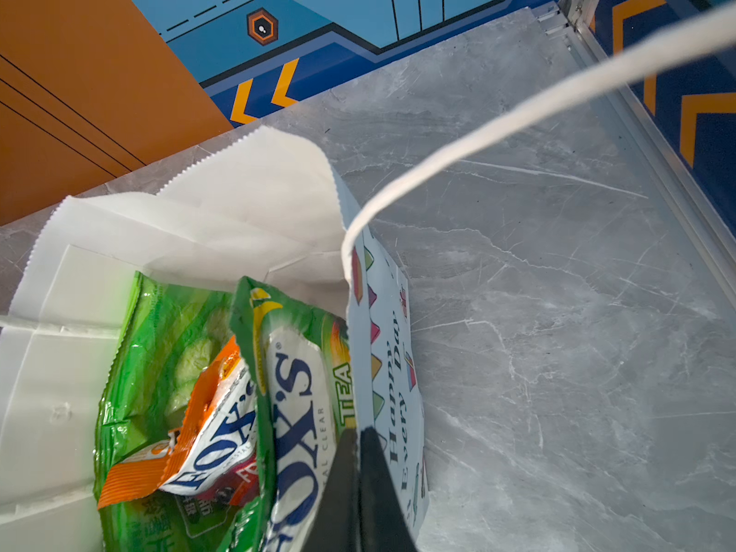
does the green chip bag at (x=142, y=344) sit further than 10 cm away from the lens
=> Yep
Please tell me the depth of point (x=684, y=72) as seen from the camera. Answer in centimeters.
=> I'd say 36.6 cm.
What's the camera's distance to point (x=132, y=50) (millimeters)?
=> It's about 422 mm away.
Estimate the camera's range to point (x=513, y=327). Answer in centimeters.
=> 34.3 cm from the camera.
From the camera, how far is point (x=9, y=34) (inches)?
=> 14.8 in.
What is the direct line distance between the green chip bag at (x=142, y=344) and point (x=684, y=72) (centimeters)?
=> About 60.1 cm.
